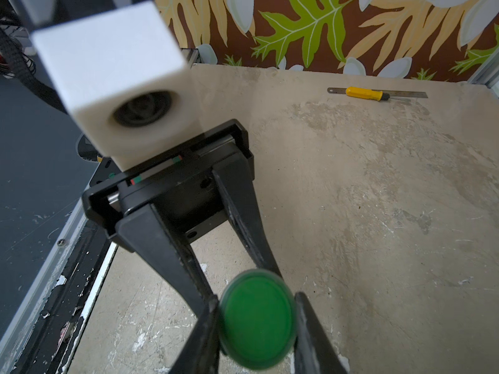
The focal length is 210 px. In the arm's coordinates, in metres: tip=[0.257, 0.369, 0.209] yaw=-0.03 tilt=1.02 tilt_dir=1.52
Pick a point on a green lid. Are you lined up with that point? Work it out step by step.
Green lid: pixel (257, 329)
Where the gripper would land if lowered vertically: (254, 306)
Gap right in the picture ≈ 0.001 m
Gap up in the picture ≈ -0.008 m
Picture right, in the arm's axes = (cos(yaw), sin(yaw)) = (cos(-0.03), sin(-0.03)) = (1.000, -0.030)
Picture up, in the arm's axes = (-sin(yaw), cos(yaw)) = (0.030, 1.000)
Move = gap right * picture right + gap up * picture up = 0.001 * (1.000, -0.030) + (-0.008) * (0.030, 1.000) = (0.001, -0.008) m
Target = tip + move = (0.257, 0.369) + (0.001, -0.008) = (0.258, 0.361) m
Distance to move = sqrt(0.001^2 + (-0.008)^2) = 0.008 m
Lined up (within 0.02 m)? 0.008 < 0.02, so yes
